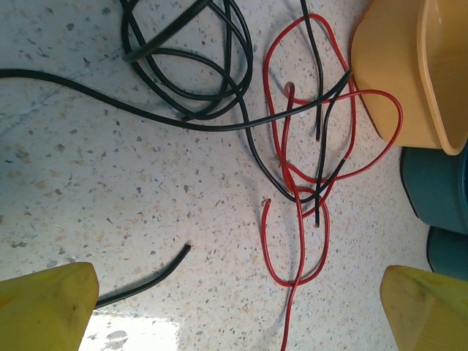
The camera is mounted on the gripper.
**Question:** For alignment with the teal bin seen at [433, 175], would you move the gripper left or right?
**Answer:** right

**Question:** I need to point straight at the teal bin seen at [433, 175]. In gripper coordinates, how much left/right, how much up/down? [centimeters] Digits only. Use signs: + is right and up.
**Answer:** (21.6, -6.9)

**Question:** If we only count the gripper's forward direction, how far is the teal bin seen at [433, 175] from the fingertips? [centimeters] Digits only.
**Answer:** 21.5

